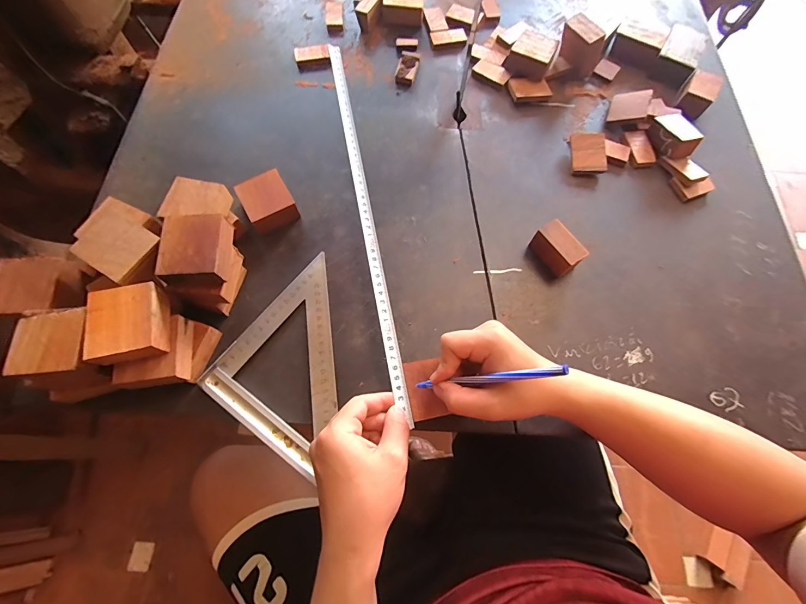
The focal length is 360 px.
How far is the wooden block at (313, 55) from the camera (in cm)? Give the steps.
Edges: (294, 56), (328, 51)
Actual size ≈ 5.3 cm
Apparent size = √((328 − 294)² + (56 − 51)²) = 34 px
Depth = focal length × actual size ÷ apparent size = 360 × 5.3 ÷ 34 = 56.1 cm
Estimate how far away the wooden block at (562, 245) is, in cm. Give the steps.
Edges: (539, 228), (573, 268)
Actual size ≈ 6.1 cm
Apparent size = √((573 − 539)² + (268 − 228)²) = 52 px
Depth = focal length × actual size ÷ apparent size = 360 × 6.1 ÷ 52 = 42.2 cm
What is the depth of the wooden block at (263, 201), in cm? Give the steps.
Edges: (255, 176), (280, 228)
Actual size ≈ 7.0 cm
Apparent size = √((280 − 255)² + (228 − 176)²) = 58 px
Depth = focal length × actual size ÷ apparent size = 360 × 7.0 ÷ 58 = 43.4 cm
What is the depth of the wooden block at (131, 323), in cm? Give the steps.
Edges: (85, 323), (170, 323)
Actual size ≈ 7.6 cm
Apparent size = 170 − 85 = 85 px
Depth = focal length × actual size ÷ apparent size = 360 × 7.6 ÷ 85 = 32.2 cm
